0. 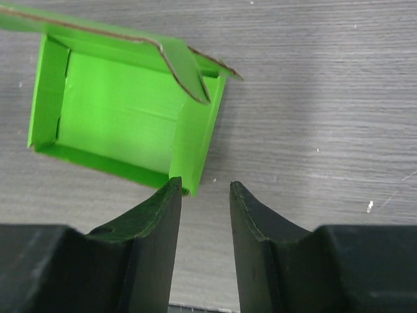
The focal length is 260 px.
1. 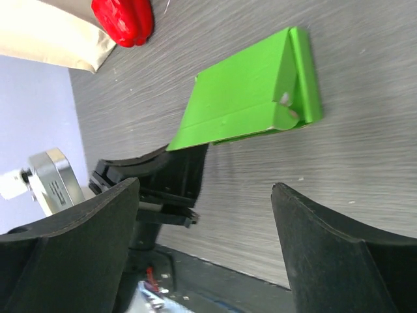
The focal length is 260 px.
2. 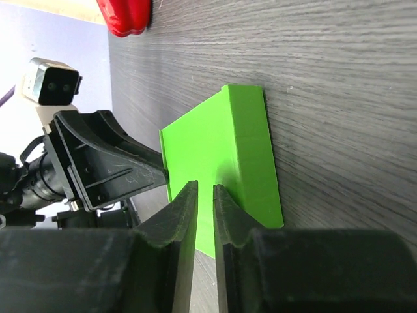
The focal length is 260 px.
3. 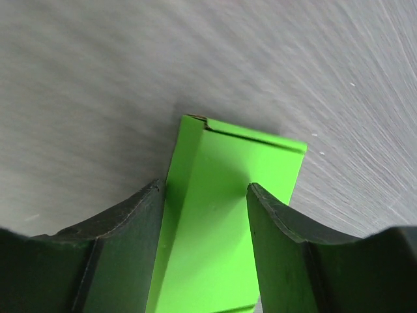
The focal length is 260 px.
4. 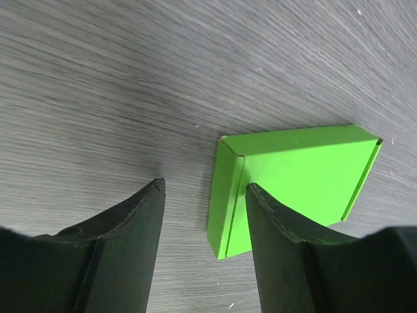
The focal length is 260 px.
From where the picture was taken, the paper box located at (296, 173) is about 16.5 centimeters away.
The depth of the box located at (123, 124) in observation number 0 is 19.6 centimeters.
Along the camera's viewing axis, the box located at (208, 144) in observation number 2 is 15.8 centimeters out.
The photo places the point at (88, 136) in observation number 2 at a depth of 23.8 centimeters.
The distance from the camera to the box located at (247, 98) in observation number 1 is 20.6 centimeters.
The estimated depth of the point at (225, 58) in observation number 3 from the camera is 15.0 centimeters.
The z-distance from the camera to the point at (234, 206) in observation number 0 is 12.1 centimeters.
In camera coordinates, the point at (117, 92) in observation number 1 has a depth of 48.5 centimeters.
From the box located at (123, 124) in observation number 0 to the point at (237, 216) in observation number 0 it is 12.9 centimeters.
